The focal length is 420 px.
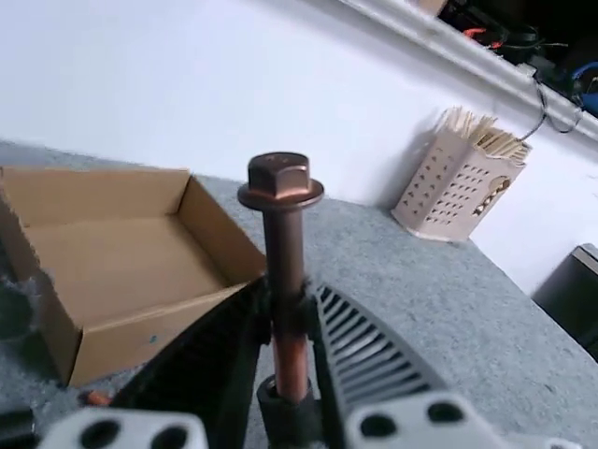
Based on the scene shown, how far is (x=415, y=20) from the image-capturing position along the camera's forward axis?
1.570 ft

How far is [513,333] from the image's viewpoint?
56.2 centimetres

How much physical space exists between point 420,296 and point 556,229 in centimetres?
58.2

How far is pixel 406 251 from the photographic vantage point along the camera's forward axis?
2.051 ft

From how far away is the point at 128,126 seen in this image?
1.455ft

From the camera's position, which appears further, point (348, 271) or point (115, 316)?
point (348, 271)

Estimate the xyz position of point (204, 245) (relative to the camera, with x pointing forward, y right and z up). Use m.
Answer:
(0.388, -0.087, -0.019)

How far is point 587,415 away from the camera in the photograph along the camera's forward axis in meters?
0.477

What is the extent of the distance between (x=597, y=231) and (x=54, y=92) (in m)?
1.158

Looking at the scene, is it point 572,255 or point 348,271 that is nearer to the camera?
point 348,271

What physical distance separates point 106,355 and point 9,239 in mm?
114

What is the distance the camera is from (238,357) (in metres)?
0.099

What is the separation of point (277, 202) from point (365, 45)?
0.460 meters

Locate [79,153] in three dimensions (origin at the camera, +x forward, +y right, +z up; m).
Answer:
(0.439, -0.227, 0.074)

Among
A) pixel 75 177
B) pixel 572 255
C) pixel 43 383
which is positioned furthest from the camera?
pixel 572 255

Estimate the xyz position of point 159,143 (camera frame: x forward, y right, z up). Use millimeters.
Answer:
(471, -155, 91)

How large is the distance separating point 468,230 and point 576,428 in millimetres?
358

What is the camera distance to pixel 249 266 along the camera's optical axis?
34.8cm

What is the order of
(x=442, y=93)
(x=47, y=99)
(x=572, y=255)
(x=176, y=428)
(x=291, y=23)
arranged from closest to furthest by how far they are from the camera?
(x=176, y=428) → (x=47, y=99) → (x=291, y=23) → (x=442, y=93) → (x=572, y=255)

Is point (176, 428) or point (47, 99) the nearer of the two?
point (176, 428)

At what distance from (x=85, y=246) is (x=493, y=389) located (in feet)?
1.353

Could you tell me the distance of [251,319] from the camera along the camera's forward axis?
0.361 feet

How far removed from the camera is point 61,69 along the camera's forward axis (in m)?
0.381
